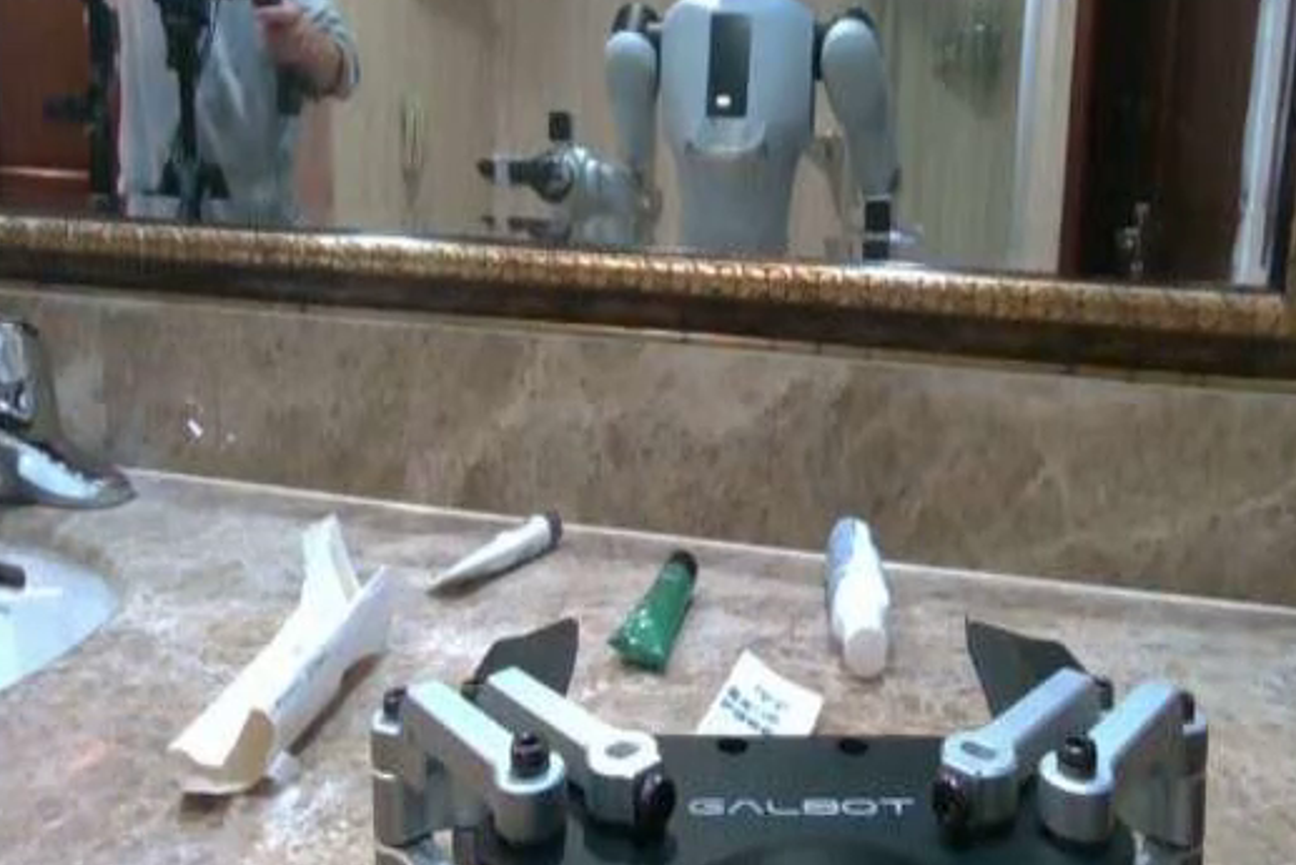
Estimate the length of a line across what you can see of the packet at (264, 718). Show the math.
Physical size ~ 13.5 cm
Edges: (216, 797), (354, 573)
Apparent size = sqrt((354 - 216)**2 + (797 - 573)**2) = 263 px
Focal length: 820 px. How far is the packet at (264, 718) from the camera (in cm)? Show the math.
Distance from the camera = focal length * physical size / apparent size = 820 * 13.5 / 263 = 42.1 cm
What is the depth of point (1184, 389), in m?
0.597
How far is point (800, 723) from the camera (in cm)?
42.9
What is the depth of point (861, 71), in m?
1.333
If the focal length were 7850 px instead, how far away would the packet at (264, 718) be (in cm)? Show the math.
Distance from the camera = focal length * physical size / apparent size = 7850 * 13.5 / 263 = 402.9 cm
